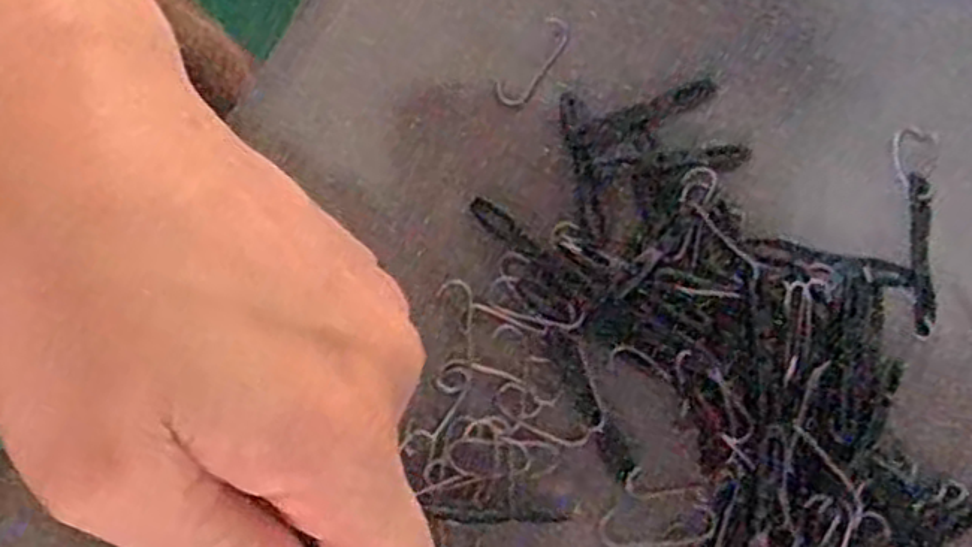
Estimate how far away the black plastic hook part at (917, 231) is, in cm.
40.7
